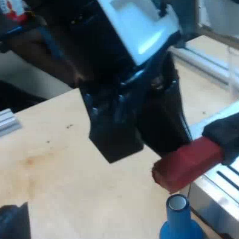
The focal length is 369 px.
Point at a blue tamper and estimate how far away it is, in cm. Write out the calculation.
Pixel: (181, 231)
Edge pixels: (163, 223), (202, 232)
Size in pixels = sqrt((202 - 163)**2 + (232 - 223)**2) = 40 px
True size ~ 4.6 cm
Distance = focal length * true size / size in pixels = 369 * 4.6 / 40 = 42.4 cm
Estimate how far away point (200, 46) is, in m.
0.785
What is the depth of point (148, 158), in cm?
54.4
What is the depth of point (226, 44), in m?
0.302
